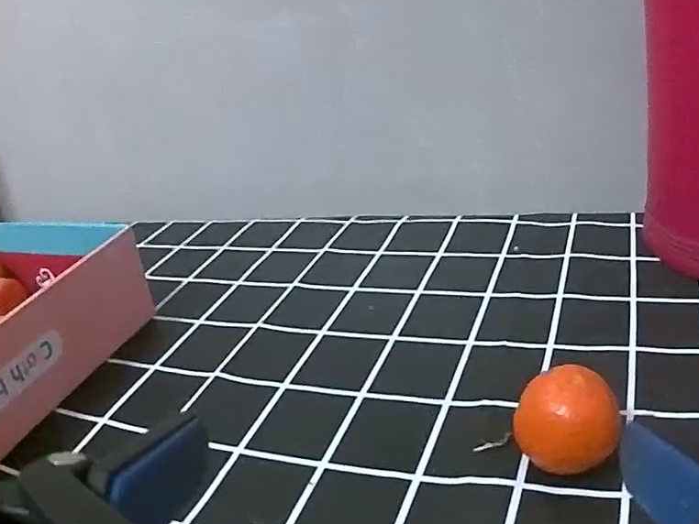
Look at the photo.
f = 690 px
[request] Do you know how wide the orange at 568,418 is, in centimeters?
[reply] 3.8 centimeters
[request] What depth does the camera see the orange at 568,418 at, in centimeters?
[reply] 22.5 centimeters
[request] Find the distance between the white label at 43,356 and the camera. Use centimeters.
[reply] 29.4 centimeters
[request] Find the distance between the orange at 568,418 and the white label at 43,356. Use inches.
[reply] 9.6 inches
